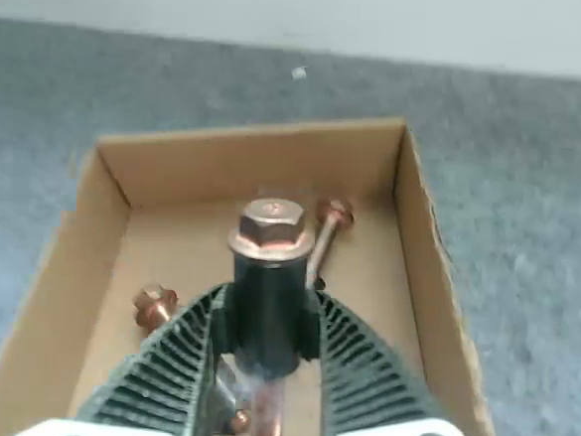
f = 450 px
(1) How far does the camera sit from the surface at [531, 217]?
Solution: ~233 millimetres
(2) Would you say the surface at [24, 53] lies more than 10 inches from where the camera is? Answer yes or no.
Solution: yes
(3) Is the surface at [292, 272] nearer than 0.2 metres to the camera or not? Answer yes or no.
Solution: yes
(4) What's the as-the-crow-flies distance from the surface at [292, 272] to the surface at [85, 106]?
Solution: ~297 millimetres
